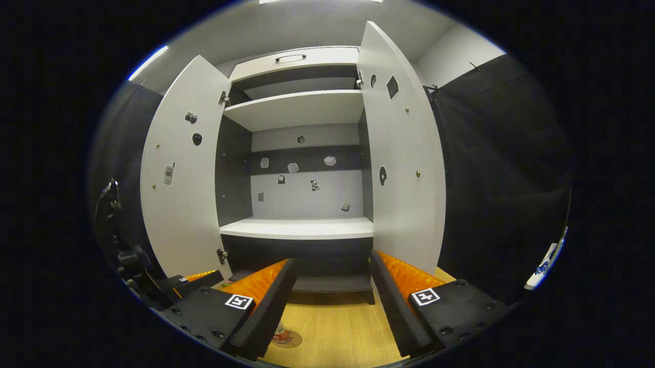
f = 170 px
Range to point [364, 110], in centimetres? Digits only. 53.5
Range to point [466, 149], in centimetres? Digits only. 77.1
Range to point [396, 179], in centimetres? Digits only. 28.4
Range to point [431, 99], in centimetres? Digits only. 88.5
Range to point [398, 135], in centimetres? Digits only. 25.6
